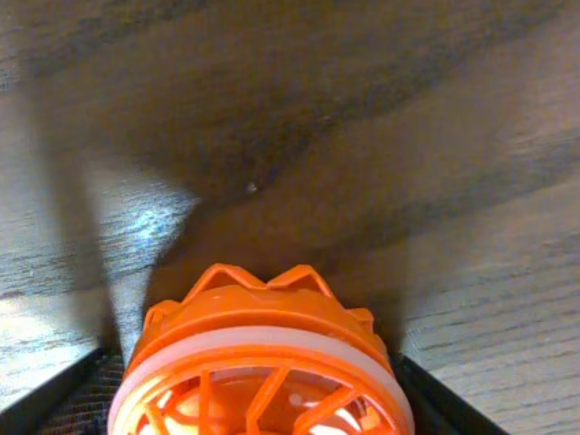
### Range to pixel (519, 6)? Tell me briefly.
Pixel (519, 6) has a depth from the camera of 2.6 inches.

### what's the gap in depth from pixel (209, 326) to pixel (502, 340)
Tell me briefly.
From the viewpoint, pixel (502, 340) is farther than pixel (209, 326) by approximately 1.0 inches.

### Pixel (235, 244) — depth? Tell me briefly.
Pixel (235, 244) appears at a camera distance of 3.2 inches.

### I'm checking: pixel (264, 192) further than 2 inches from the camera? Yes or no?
yes

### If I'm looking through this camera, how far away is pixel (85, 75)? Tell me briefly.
The range from the camera to pixel (85, 75) is 2.5 inches.

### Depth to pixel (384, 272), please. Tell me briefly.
Pixel (384, 272) sits 3.4 inches from the camera.

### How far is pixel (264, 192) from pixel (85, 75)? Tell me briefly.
Measured in 3D, the distance from pixel (264, 192) to pixel (85, 75) is 1.3 inches.

